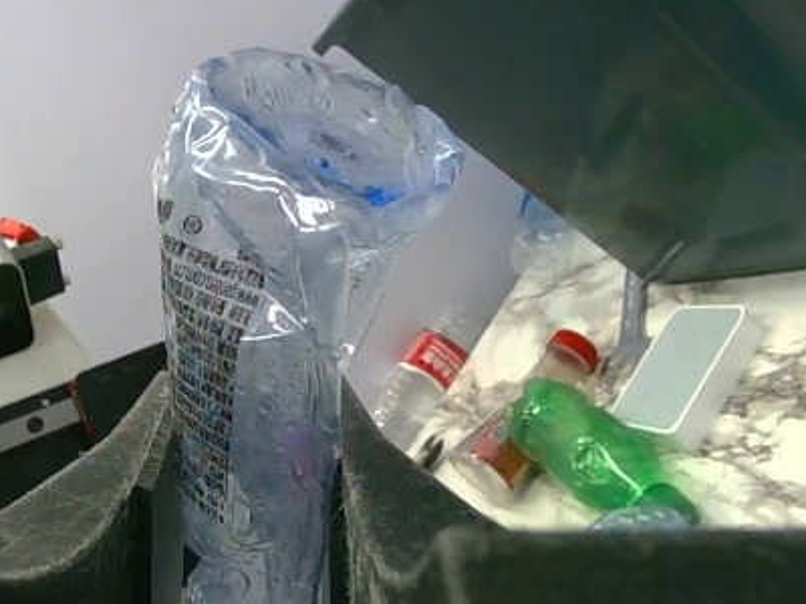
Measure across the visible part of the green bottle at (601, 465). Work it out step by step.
Physical span ≈ 5.6 cm
Endpoints: (580, 500), (627, 427)
Span in pixels = √((627 − 580)² + (500 − 427)²) = 87 px
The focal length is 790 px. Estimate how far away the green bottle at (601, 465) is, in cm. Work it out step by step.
Depth = focal length × physical span ÷ span in pixels = 790 × 5.6 ÷ 87 = 50.9 cm
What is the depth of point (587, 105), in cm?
49.1
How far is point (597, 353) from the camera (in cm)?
66.5
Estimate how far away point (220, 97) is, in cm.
11.2
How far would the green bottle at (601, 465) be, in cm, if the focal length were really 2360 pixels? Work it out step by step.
Depth = focal length × physical span ÷ span in pixels = 2360 × 5.6 ÷ 87 = 151.9 cm
